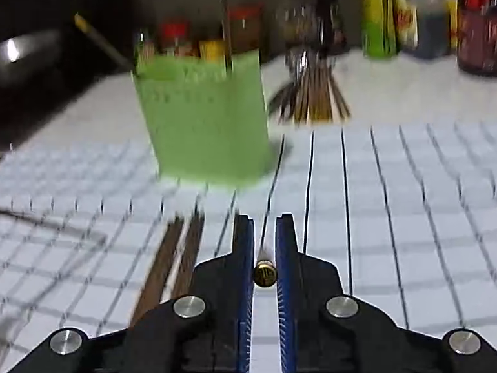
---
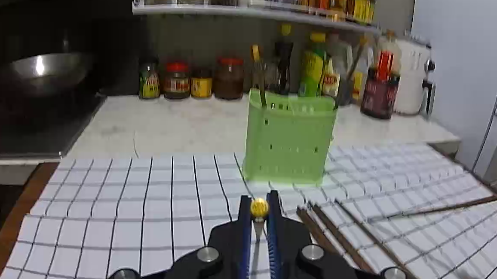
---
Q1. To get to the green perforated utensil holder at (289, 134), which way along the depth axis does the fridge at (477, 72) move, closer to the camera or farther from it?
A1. closer

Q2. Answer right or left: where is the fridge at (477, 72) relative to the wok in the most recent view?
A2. right

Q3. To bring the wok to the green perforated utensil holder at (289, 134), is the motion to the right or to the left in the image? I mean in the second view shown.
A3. right

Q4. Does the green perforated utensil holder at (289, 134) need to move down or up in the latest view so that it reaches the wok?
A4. up

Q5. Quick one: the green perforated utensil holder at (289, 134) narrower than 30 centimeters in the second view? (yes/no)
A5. yes

